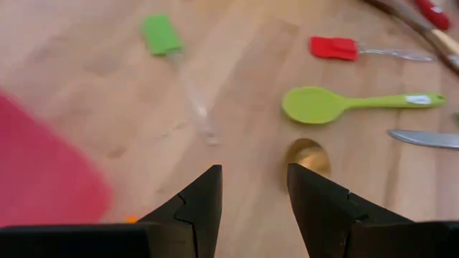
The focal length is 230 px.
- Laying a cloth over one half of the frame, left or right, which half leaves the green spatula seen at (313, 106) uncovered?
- left
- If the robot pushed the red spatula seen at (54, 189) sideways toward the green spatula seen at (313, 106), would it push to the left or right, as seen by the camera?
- right
